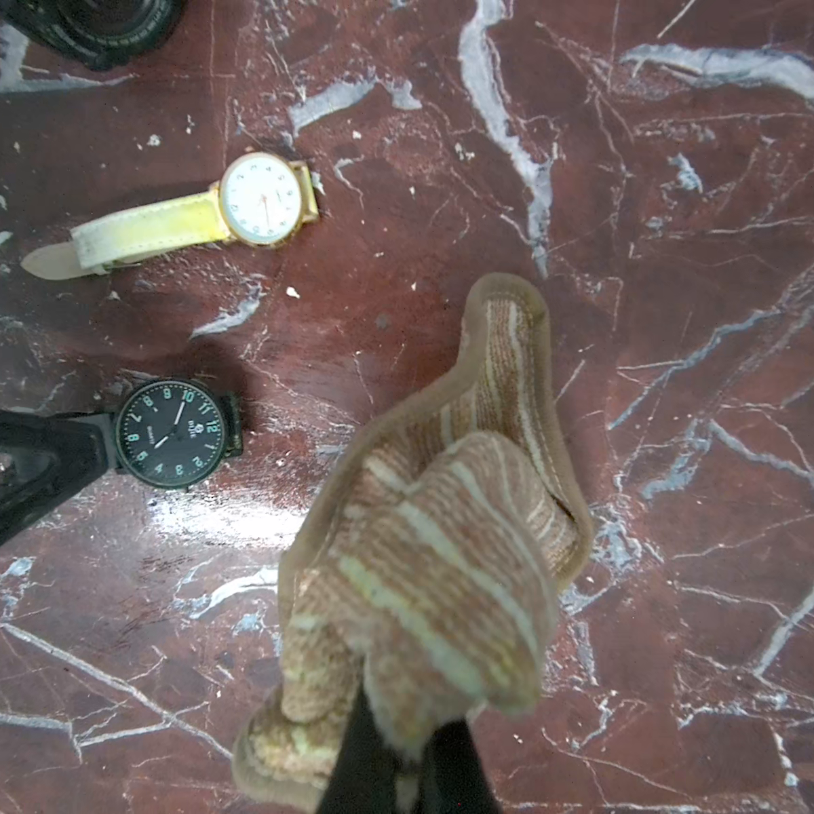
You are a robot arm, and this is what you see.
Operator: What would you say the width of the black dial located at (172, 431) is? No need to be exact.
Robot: 4cm
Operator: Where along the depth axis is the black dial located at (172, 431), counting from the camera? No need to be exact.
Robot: 17cm
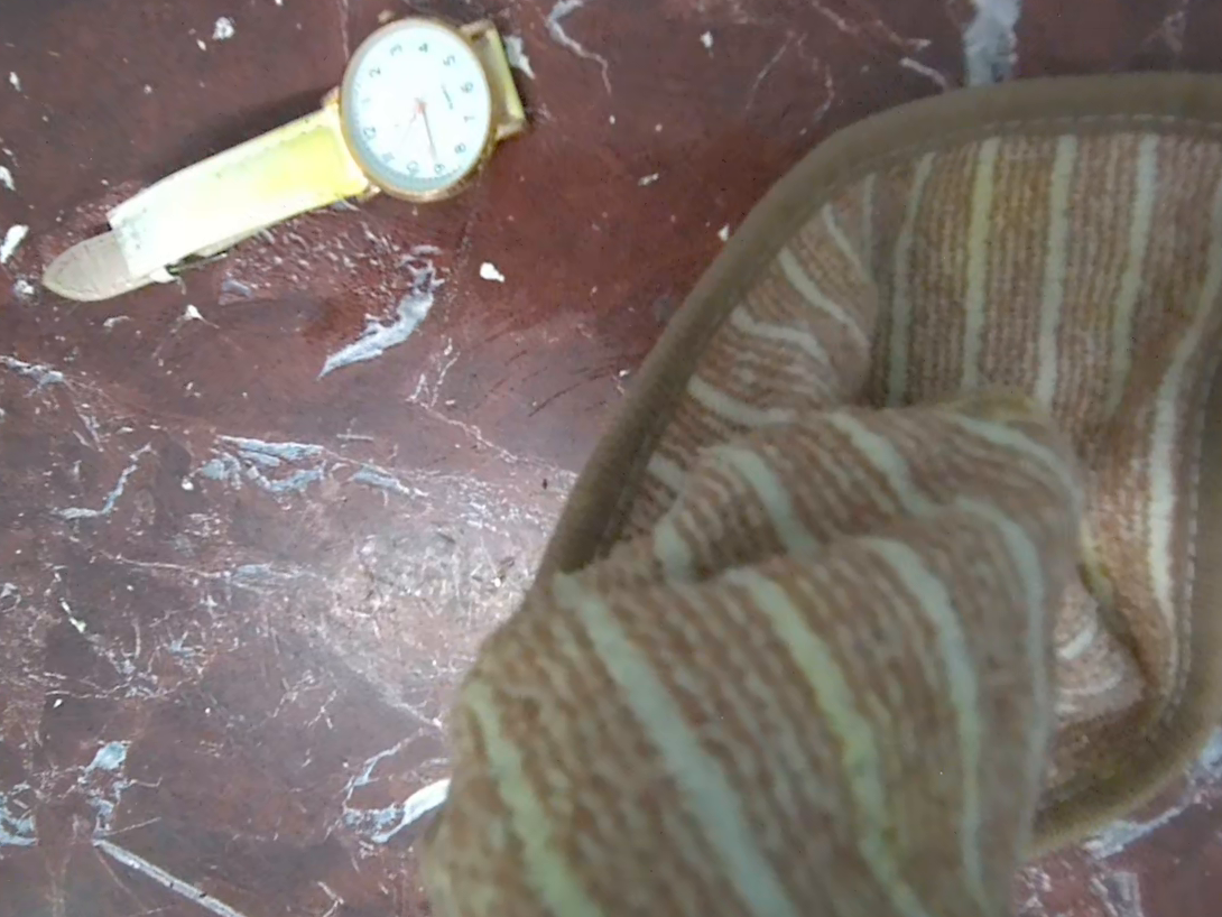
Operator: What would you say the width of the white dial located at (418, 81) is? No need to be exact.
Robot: 3cm
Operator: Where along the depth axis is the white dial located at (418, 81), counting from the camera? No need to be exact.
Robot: 15cm
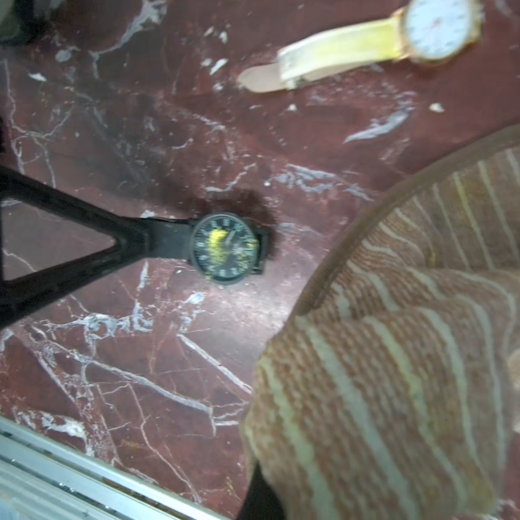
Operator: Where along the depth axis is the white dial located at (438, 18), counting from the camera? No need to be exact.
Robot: 13cm
